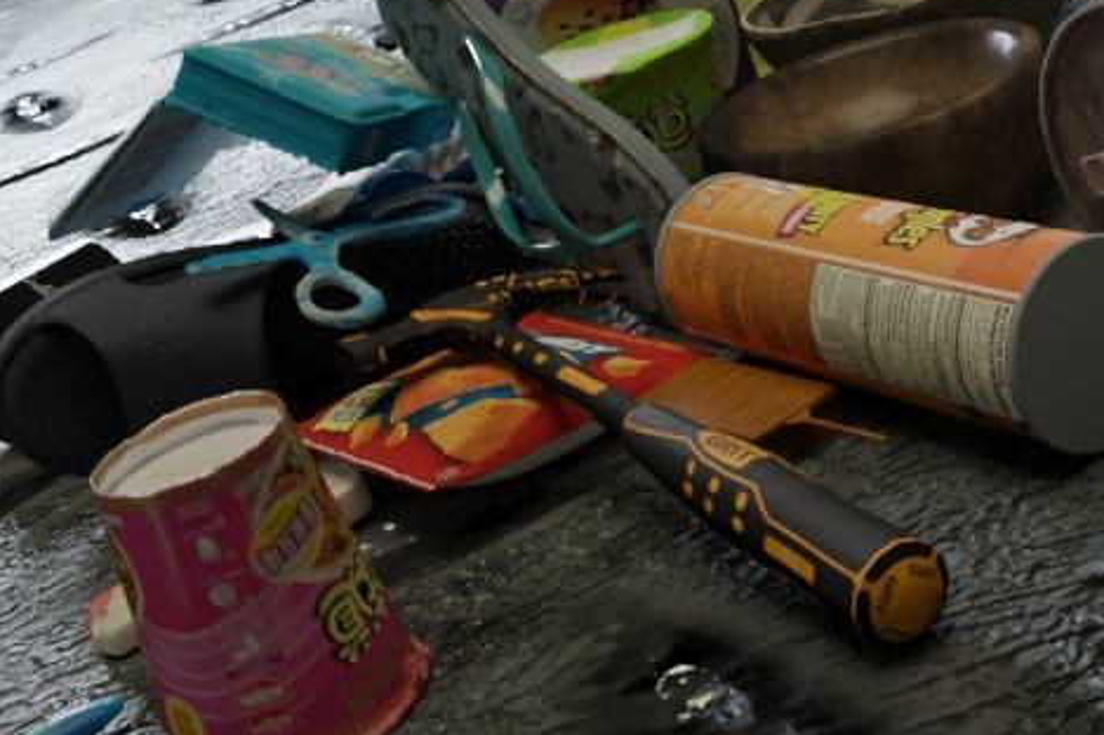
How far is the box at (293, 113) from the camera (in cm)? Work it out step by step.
Edge pixels: (56, 218), (453, 128)
Actual size parallel to the image plane ~ 20.3 cm
Apparent size = sqrt((453 - 56)**2 + (218 - 128)**2) = 407 px
Focal length ~ 2160 px
Depth = focal length * actual size / apparent size = 2160 * 20.3 / 407 = 107.7 cm
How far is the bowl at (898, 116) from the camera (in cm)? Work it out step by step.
Edge pixels: (702, 129), (1042, 129)
Actual size parallel to the image plane ~ 15.5 cm
Apparent size = 1042 - 702 = 340 px
Depth = focal length * actual size / apparent size = 2160 * 15.5 / 340 = 98.5 cm
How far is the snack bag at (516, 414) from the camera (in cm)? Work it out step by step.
Edge pixels: (302, 435), (703, 353)
Actual size parallel to the image plane ~ 17.2 cm
Apparent size = sqrt((703 - 302)**2 + (435 - 353)**2) = 409 px
Depth = focal length * actual size / apparent size = 2160 * 17.2 / 409 = 90.8 cm
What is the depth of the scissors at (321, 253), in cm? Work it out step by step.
Edge pixels: (185, 272), (470, 203)
Actual size parallel to the image plane ~ 13.0 cm
Apparent size = sqrt((470 - 185)**2 + (272 - 203)**2) = 293 px
Depth = focal length * actual size / apparent size = 2160 * 13.0 / 293 = 95.8 cm
